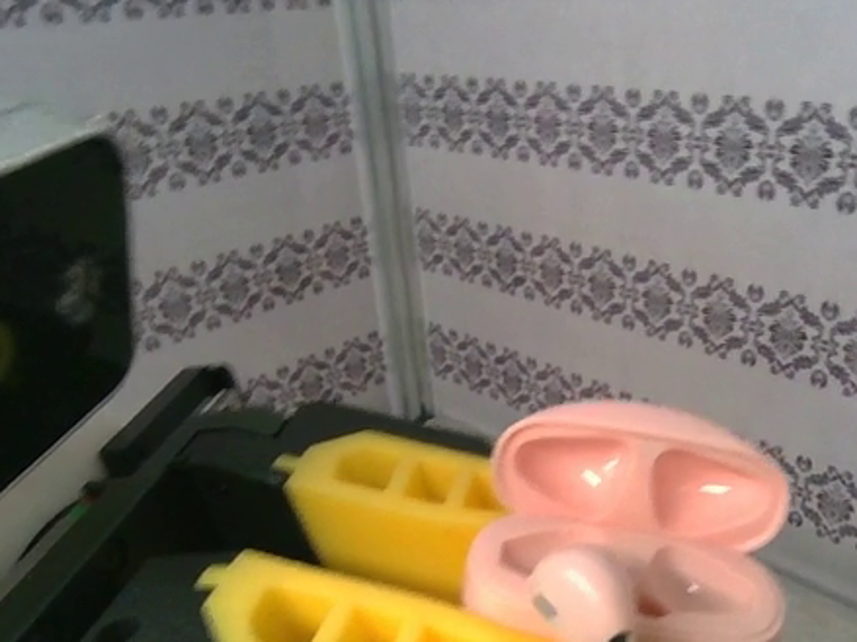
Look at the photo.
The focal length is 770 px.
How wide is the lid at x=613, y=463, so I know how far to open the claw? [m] roughly 0.021 m
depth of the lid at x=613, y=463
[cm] roughly 12.5 cm
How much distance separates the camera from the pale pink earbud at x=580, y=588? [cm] roughly 10.2 cm
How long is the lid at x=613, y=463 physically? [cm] roughly 4.7 cm
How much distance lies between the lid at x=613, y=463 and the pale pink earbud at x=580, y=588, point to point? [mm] roughly 28 mm
